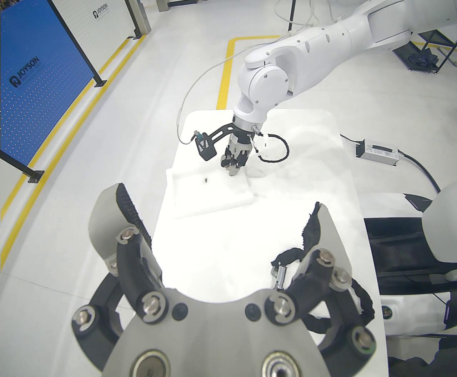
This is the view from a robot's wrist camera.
### The grey power box at (368,149) — how long is it?
A. 0.17 metres B. 0.05 metres C. 0.09 metres D. 0.29 metres
D

